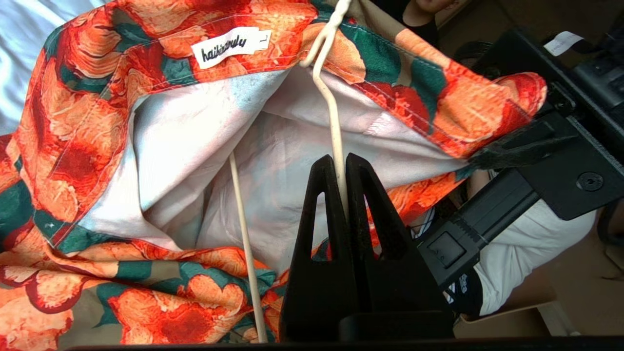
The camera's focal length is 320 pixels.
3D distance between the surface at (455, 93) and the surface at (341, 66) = 52 millimetres
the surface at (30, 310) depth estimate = 219 millimetres
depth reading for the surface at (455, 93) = 135 millimetres
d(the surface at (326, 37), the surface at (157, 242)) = 189 millimetres
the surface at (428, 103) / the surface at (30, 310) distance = 290 millimetres
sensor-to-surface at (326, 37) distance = 145 millimetres
